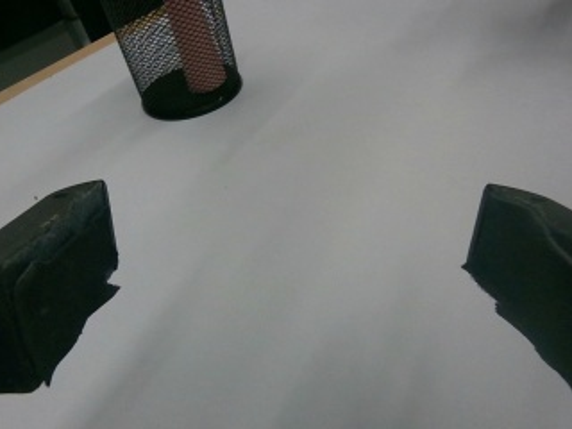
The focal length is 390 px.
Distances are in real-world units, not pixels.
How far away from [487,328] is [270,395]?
3.26 inches

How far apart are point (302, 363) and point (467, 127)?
0.569 feet

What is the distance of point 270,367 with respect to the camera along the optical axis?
14.5cm

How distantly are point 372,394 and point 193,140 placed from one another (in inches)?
7.80

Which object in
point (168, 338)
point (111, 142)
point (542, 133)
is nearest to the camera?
point (168, 338)

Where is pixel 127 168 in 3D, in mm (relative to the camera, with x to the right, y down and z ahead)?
(-105, -30, 253)

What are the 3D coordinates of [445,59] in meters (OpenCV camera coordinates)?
(0.122, -0.118, 0.302)

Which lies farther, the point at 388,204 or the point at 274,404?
the point at 388,204

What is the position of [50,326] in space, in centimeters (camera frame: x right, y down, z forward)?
(-4.4, 2.1, 6.9)

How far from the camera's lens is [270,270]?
177 millimetres

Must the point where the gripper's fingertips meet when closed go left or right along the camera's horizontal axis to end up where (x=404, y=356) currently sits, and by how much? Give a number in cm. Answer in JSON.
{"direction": "right", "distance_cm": 4.4}

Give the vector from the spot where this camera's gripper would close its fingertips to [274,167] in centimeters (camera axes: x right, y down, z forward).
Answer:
(-0.6, -2.4, 12.5)

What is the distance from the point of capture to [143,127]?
291mm

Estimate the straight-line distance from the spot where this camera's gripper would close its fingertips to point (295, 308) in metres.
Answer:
0.07

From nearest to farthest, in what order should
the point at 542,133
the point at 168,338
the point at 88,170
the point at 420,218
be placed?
the point at 168,338 → the point at 420,218 → the point at 542,133 → the point at 88,170

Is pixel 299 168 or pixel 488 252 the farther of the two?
pixel 299 168

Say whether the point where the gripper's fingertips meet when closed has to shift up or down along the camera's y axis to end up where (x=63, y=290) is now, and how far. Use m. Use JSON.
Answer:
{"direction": "down", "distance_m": 0.019}

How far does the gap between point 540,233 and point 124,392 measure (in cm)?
14.5

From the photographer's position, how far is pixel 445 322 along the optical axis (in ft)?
0.49

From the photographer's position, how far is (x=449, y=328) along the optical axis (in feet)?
0.48

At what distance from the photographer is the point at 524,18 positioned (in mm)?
337

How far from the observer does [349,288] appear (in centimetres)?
16.5

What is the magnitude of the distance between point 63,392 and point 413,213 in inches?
6.72

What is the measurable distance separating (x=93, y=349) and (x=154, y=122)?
0.19 metres

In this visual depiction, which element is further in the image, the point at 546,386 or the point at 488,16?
the point at 488,16

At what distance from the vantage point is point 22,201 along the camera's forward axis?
0.798 feet

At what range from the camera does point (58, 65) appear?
46.9cm
